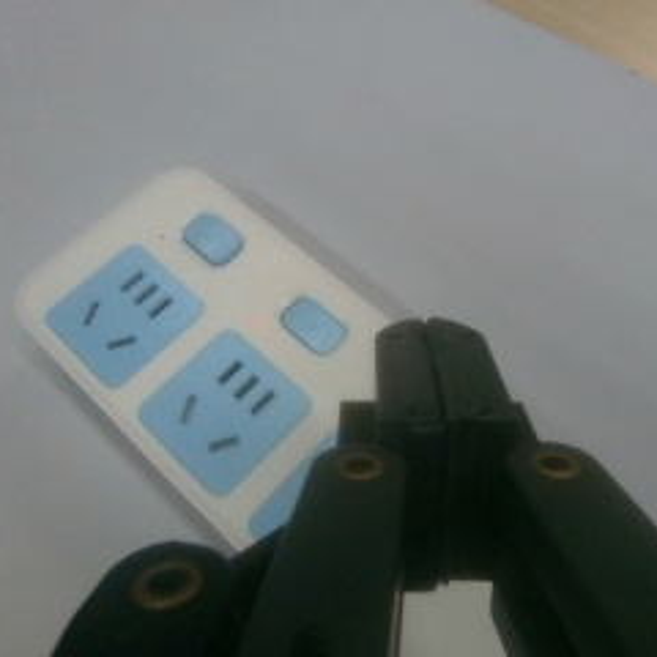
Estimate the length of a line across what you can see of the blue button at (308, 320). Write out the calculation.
Real size ≈ 1.9 cm
Opposite edges: (289, 303), (338, 347)
Size in pixels = sqrt((338 - 289)^2 + (347 - 303)^2) = 66 px
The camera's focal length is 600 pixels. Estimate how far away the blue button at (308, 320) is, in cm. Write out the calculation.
Depth = focal length * real size / size in pixels = 600 * 1.9 / 66 = 17.3 cm
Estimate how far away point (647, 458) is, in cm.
18.1
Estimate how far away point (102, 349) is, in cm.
16.3
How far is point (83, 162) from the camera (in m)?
0.228
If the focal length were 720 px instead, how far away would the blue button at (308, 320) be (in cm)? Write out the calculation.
Depth = focal length * real size / size in pixels = 720 * 1.9 / 66 = 20.7 cm
